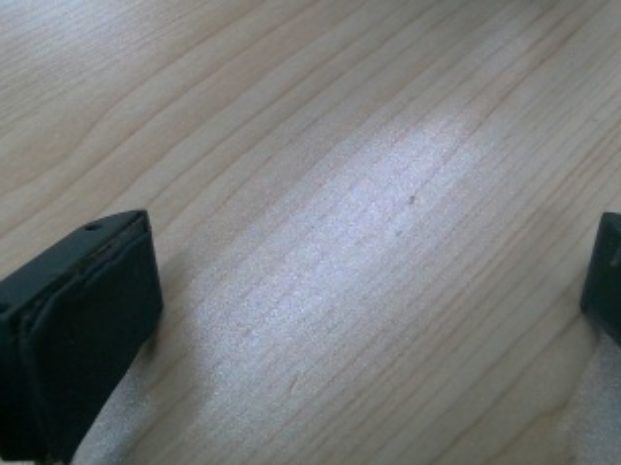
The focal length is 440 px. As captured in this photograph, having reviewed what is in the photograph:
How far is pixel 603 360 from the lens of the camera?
0.289 feet

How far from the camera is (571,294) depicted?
9.4 centimetres

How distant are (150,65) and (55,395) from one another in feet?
0.312

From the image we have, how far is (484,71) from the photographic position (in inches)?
4.71

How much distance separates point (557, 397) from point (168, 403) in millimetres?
79

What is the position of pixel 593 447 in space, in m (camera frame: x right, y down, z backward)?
(0.056, 0.043, -0.082)

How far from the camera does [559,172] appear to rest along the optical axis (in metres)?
0.106

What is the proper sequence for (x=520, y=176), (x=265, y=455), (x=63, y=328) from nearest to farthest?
(x=63, y=328) < (x=265, y=455) < (x=520, y=176)

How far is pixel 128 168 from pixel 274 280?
1.87 inches

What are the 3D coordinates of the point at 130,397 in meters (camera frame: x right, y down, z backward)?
(-0.036, 0.034, -0.092)

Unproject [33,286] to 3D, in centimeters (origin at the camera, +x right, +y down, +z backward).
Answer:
(-3.6, 0.7, -6.0)

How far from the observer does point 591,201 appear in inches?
4.04

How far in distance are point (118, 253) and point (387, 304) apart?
0.054 meters

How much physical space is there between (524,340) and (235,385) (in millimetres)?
62

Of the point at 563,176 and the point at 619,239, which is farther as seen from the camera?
the point at 563,176

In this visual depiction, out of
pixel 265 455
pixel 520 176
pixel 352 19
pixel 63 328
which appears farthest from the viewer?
pixel 352 19

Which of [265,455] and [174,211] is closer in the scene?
[265,455]

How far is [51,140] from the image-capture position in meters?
0.117

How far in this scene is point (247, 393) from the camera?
3.56 inches

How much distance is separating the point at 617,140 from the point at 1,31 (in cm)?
17.5

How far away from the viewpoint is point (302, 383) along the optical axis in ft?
0.297

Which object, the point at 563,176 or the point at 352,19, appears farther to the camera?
the point at 352,19

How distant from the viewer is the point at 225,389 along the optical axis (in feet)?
0.299
